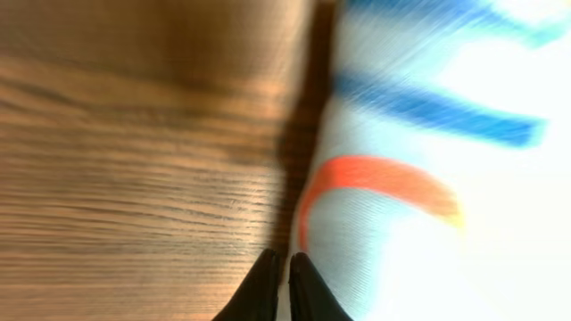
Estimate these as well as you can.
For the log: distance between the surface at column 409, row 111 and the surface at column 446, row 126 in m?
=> 0.016 m
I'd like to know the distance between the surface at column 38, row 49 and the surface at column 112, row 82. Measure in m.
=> 0.022 m
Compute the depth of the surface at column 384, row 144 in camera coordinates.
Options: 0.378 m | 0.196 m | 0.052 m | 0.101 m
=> 0.101 m
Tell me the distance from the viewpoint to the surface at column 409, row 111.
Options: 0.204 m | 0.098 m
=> 0.098 m
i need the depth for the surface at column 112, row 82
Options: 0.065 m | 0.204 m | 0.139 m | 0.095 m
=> 0.095 m
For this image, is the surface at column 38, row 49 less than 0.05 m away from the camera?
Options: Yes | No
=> No
